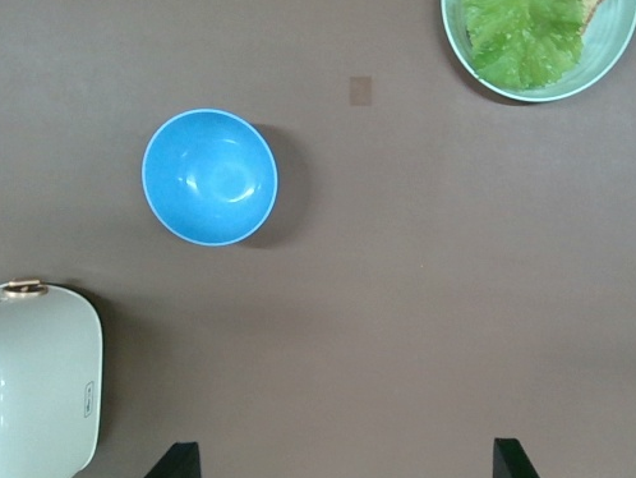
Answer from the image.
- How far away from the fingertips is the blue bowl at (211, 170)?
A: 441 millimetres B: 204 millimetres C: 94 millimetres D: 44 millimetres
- A: 441 millimetres
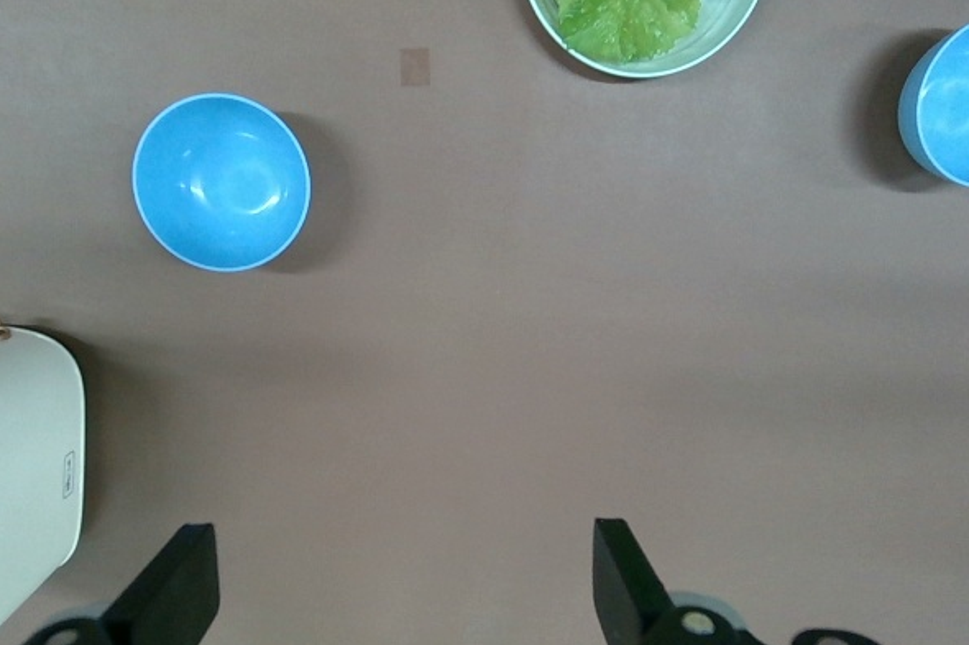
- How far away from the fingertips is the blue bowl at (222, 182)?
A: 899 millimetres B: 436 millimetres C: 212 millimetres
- B: 436 millimetres
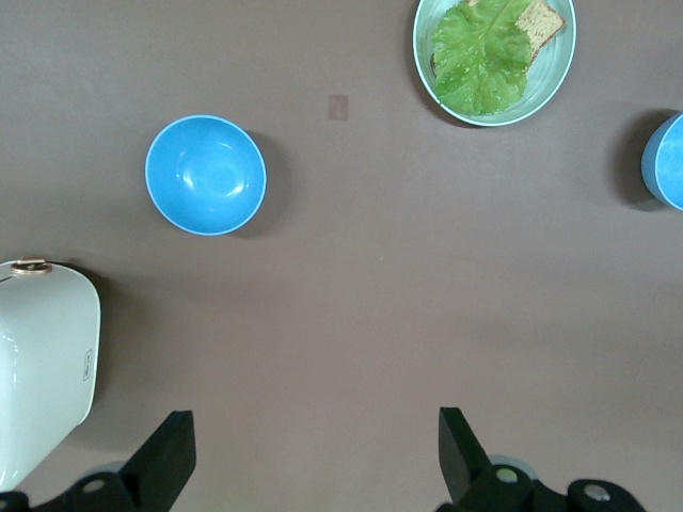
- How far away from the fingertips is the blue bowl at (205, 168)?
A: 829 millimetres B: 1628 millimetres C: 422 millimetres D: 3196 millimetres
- C: 422 millimetres
